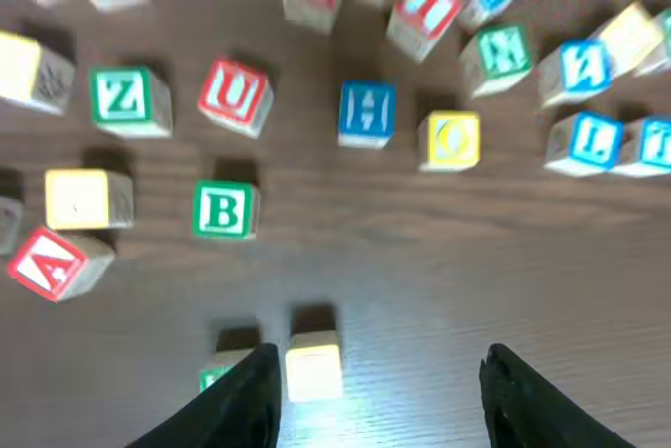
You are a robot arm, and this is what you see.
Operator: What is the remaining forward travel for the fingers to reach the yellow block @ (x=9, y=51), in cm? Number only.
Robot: 15.2
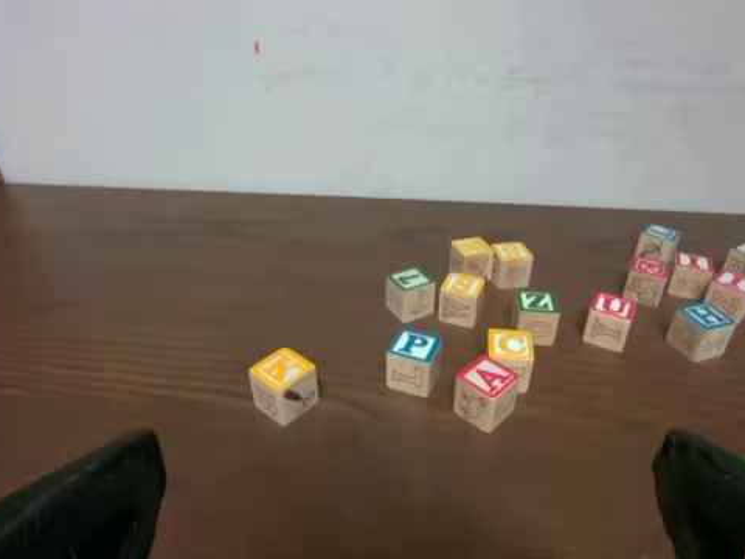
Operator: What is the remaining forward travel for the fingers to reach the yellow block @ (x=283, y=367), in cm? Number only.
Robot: 18.8
